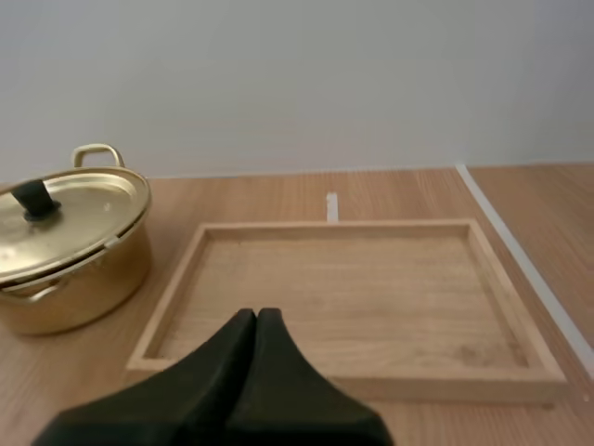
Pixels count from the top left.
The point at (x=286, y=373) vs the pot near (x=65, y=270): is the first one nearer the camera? Yes.
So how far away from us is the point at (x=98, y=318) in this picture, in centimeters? Around 29.5 centimeters.
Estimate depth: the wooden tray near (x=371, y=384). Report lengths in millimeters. Around 214 millimeters.
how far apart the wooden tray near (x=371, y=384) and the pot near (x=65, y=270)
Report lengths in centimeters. Around 21.3 centimeters.
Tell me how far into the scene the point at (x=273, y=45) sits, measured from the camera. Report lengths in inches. Around 15.3 inches.
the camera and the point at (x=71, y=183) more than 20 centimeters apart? Yes.
